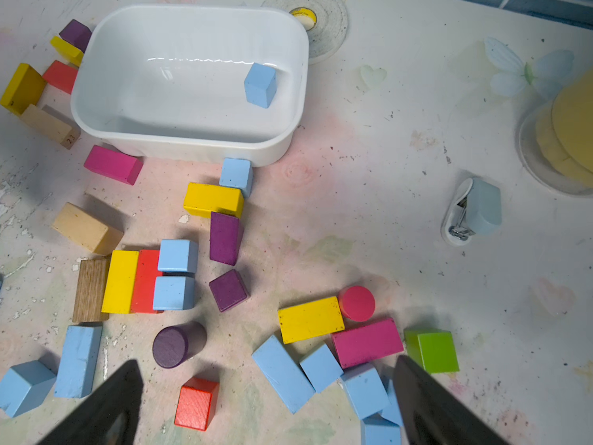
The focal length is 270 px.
> To back off from the blue block located at <276, 364>, should the gripper slide right or left?
Left
> On the screen, to get to the cube located at <261, 77>, which vertical direction does the yellow block located at <308, 320> need to take?
Up
> With the gripper not moving, is it right or left that the yellow block located at <308, 320> must go in the image to align with it?
Left
> Picture-wise, does getting the blue block located at <276, 364> to the cube located at <261, 77> require moving it down or up?
Up
